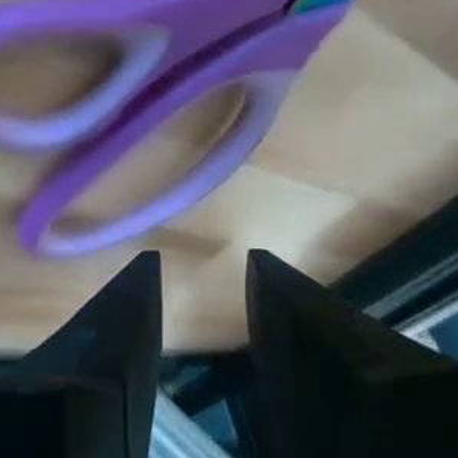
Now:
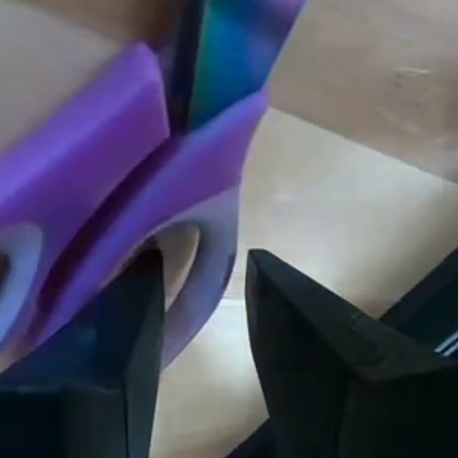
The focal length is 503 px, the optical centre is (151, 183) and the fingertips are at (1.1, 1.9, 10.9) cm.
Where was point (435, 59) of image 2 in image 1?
out of view
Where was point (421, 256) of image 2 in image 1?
[453, 178]
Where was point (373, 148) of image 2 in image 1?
[438, 66]
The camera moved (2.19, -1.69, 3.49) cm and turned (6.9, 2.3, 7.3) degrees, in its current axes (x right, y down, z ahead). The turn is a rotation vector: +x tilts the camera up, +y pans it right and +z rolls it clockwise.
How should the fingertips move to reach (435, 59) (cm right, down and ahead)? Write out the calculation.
In image 1: out of view, so can't triangulate
Depth ≈ 9.7 cm
Right of the camera = (x - centre x) × depth / focal length = (435 - 151) × 9.7 / 503 = 5.5 cm
Down from the camera = (y - centre y) × depth / focal length = (59 - 183) × 9.7 / 503 = -2.4 cm
Offset = (right, down, depth) - fingertips = (5.5, -2.4, 9.7) - (1.1, 1.9, 10.9) = (4.4, -4.3, -1.2) cm
Would closing now pinch that exact spot? no
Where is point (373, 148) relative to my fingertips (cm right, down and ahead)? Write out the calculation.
In image 1: (438, 66)
Lens distortion: small
Without the rotation = (438, 66) rotated by (-6.9, -2.3, -7.3) degrees = (393, 98)
Disparity in y = 98 - 148 = -50 px
Pixels from centre = 98 - 183 = -85 px
Depth = (focal length × move down - pixels from centre × move ahead) / disparity = (503 × (-1.69) - (-85) × 3.49) / (-50) = (-850.07 - (-296.65)) / (-50) = -553.42 / (-50) = 11.1 cm
Right of the camera = (x - centre x) × depth / focal length = (373 - 151) × 11.1 / 503 = 4.9 cm
Down from the camera = (y - centre y) × depth / focal length = (148 - 183) × 11.1 / 503 = -0.8 cm
Offset = (right, down, depth) - fingertips = (4.9, -0.8, 11.1) - (1.1, 1.9, 10.9) = (3.8, -2.7, 0.2) cm
Would closing now pinch that exact spot? no
